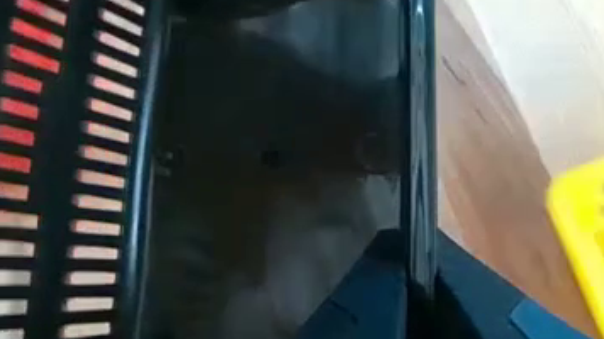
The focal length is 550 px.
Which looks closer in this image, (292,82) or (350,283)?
(350,283)

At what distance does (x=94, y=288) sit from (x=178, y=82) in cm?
7.5

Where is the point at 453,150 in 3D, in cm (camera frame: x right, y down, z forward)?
(7.2, -0.9, 25.6)

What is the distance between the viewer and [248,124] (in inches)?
7.34

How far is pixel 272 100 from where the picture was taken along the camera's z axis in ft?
0.61

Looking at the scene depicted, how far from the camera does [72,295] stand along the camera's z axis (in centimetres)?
17.3

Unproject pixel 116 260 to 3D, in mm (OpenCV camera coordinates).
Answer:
(-59, 29, 185)

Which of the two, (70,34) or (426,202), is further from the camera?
(70,34)

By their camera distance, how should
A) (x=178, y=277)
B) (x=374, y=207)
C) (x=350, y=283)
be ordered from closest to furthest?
1. (x=350, y=283)
2. (x=374, y=207)
3. (x=178, y=277)

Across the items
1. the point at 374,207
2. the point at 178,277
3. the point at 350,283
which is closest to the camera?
the point at 350,283

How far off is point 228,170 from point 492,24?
0.16m

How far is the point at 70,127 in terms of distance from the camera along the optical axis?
181 mm

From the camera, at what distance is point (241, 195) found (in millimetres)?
181

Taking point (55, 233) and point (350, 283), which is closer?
point (350, 283)

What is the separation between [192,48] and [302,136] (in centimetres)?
5.7

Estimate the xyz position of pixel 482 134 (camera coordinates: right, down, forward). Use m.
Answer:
(0.085, -0.016, 0.253)

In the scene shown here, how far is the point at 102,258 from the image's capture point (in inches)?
7.17

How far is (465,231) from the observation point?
244mm

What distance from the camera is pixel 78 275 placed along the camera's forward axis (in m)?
0.17

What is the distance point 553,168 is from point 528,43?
0.208ft

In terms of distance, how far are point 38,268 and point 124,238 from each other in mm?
29

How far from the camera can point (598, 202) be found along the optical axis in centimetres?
19.6
